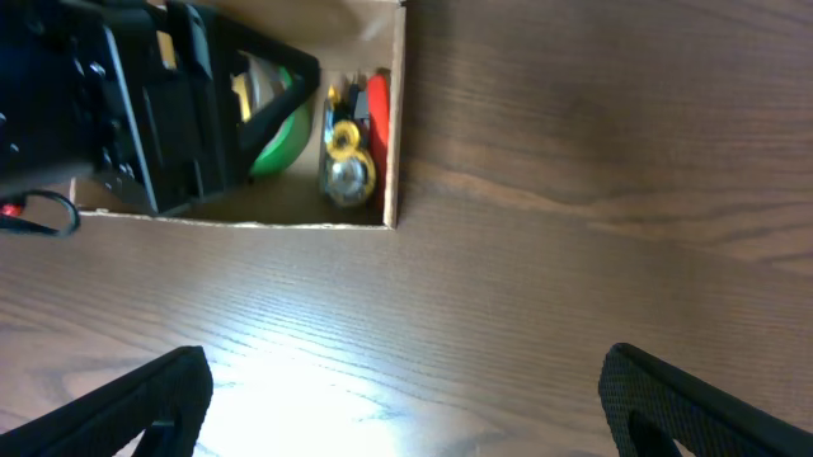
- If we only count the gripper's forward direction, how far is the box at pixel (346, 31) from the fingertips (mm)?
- About 236 mm along the axis.
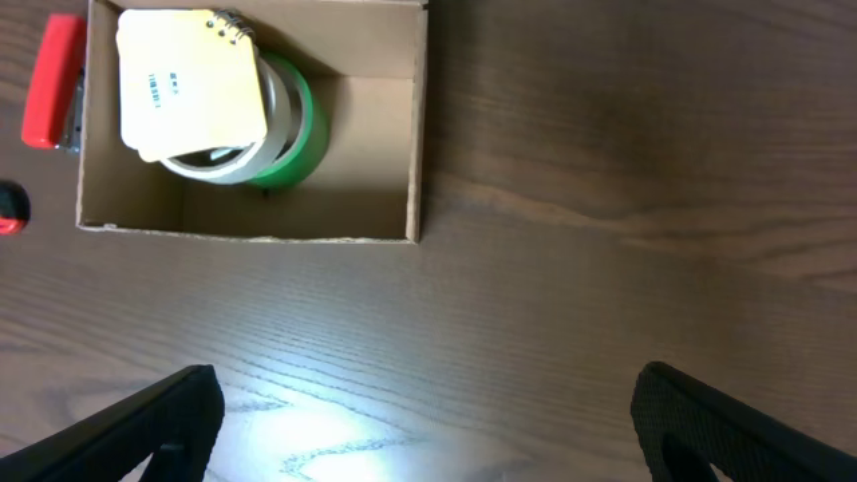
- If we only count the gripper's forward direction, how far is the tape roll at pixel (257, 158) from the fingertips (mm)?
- About 191 mm along the axis.
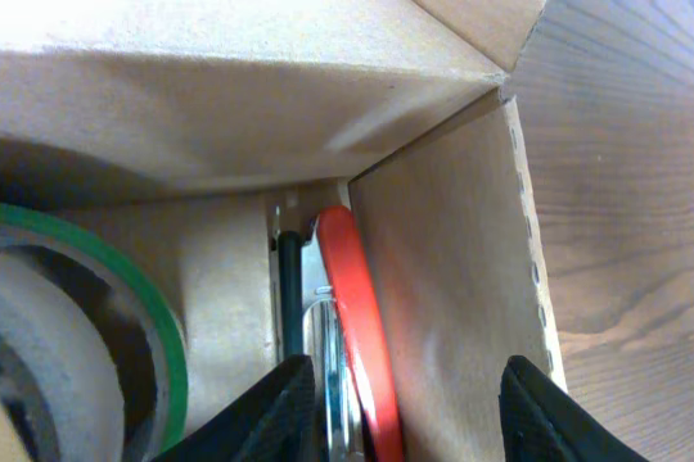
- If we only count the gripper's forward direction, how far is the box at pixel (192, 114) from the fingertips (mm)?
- About 15 mm along the axis.
